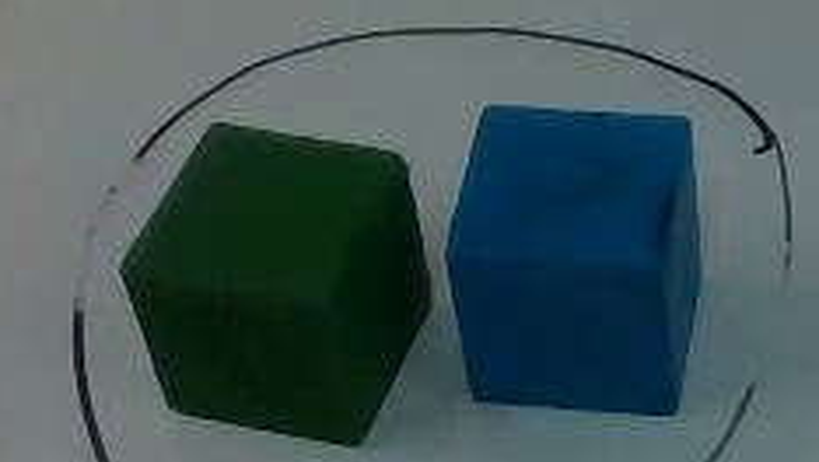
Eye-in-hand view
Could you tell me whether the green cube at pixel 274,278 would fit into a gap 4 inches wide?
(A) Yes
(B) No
(A)
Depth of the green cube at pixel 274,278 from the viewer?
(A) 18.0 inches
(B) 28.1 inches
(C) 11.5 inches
(A)
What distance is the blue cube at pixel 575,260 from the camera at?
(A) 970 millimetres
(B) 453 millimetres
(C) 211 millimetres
(B)
